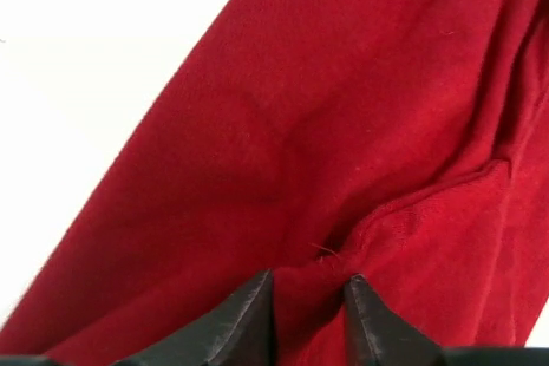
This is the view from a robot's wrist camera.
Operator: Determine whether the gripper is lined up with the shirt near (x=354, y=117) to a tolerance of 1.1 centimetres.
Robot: no
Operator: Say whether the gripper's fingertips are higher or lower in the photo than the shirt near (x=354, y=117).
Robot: lower
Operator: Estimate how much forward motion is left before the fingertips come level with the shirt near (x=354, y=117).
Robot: 2.4 inches
